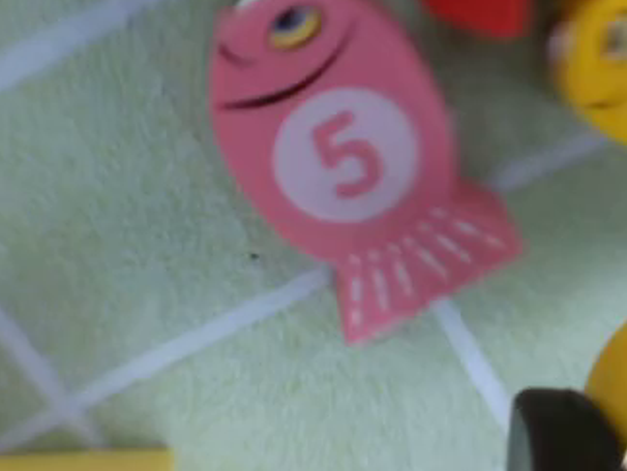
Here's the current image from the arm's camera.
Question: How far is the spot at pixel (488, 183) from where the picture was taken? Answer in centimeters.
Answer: Around 13.7 centimeters.

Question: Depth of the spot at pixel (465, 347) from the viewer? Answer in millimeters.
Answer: The camera is 147 millimeters from the spot at pixel (465, 347).

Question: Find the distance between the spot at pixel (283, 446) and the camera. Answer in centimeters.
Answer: I'd say 15.2 centimeters.

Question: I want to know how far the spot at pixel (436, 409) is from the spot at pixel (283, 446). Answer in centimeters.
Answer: Around 2.0 centimeters, point to point.

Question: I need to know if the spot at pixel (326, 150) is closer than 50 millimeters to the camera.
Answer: no

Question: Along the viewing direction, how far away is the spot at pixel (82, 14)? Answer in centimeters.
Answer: The camera is 12.4 centimeters from the spot at pixel (82, 14).

